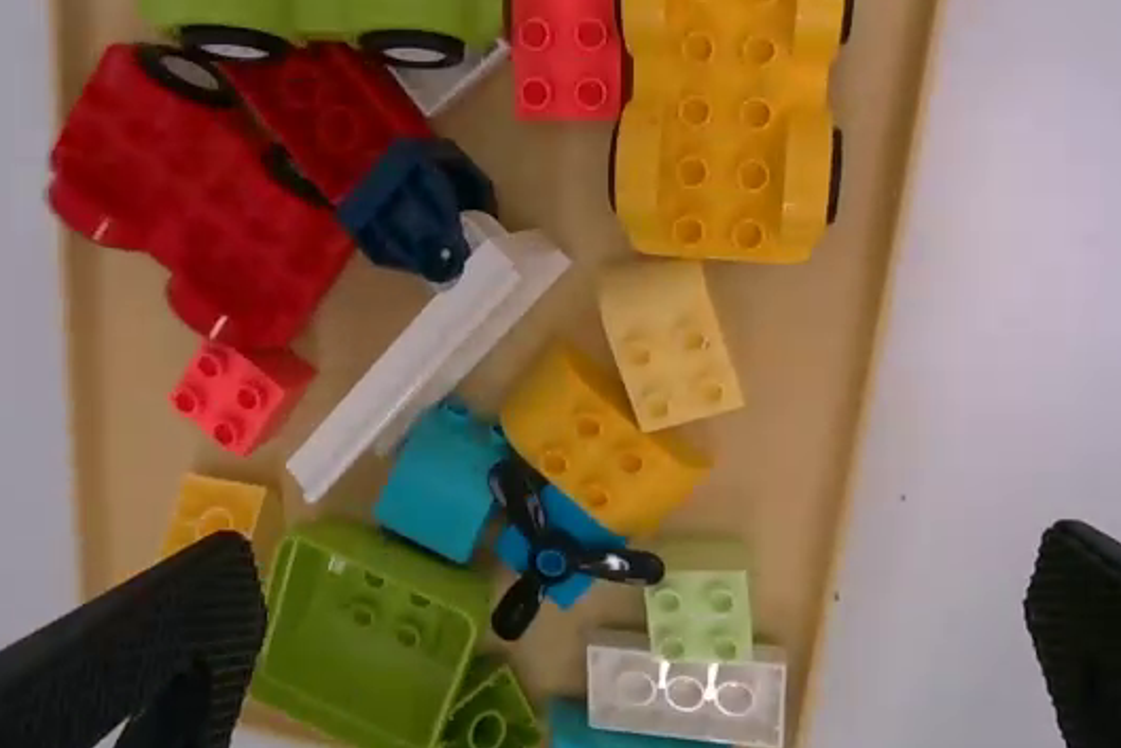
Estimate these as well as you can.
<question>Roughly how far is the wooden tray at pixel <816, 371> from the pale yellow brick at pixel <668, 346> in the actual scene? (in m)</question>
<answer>A straight line from the wooden tray at pixel <816, 371> to the pale yellow brick at pixel <668, 346> would be 0.049 m long.</answer>
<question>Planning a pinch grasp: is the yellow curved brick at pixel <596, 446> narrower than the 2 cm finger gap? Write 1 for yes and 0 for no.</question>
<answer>0</answer>
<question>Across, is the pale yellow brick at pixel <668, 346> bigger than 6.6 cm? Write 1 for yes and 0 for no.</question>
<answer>0</answer>
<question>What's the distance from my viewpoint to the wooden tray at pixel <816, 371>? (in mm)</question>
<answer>From where the picture was taken, the wooden tray at pixel <816, 371> is about 253 mm away.</answer>
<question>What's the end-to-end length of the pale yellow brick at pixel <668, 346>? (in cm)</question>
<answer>Lengthwise, the pale yellow brick at pixel <668, 346> comes in at around 4.7 cm.</answer>
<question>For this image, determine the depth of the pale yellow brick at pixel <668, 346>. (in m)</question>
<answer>Along the camera's viewing axis, the pale yellow brick at pixel <668, 346> is 0.238 m out.</answer>
